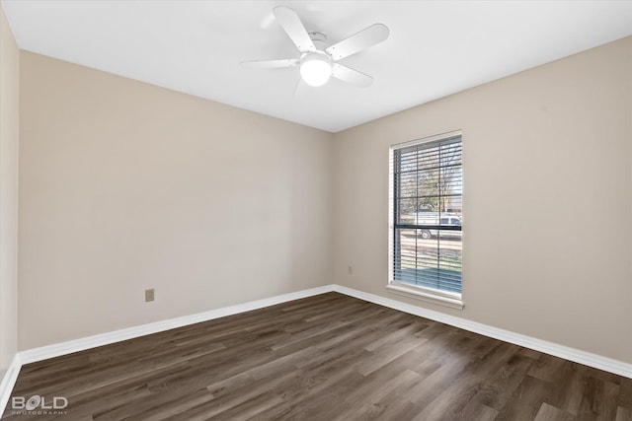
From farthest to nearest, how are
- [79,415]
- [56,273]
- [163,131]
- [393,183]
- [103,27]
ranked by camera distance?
[393,183] > [163,131] > [56,273] > [103,27] > [79,415]

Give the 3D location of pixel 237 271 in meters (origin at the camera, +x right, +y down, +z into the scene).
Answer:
(-0.94, 0.73, 3.53)

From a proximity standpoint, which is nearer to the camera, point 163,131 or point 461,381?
point 461,381

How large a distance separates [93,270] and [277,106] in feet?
8.29

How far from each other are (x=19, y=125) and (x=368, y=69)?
2.89 m

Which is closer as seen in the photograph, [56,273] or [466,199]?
[56,273]

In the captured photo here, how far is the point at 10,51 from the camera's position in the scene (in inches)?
81.7

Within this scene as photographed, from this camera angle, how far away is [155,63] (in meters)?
2.55

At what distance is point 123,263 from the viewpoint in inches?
109

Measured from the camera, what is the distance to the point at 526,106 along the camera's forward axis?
2.65 meters

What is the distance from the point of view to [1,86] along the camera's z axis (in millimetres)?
1837

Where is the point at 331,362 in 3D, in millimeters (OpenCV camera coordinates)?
(122, 1216, 2363)

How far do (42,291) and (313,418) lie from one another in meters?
2.37

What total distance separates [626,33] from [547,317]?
2244mm

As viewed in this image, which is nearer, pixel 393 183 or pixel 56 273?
pixel 56 273

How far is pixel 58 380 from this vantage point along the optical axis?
6.86 feet

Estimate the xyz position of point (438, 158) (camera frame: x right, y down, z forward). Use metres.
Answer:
(1.41, -0.60, 3.39)

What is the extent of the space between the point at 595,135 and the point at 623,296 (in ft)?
4.02

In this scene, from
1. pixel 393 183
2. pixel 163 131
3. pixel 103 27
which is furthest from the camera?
pixel 393 183

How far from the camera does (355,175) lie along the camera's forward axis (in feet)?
14.1

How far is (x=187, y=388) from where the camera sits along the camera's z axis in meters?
2.00

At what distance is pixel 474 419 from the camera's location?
171 cm

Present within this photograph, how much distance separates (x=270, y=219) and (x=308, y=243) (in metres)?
0.75
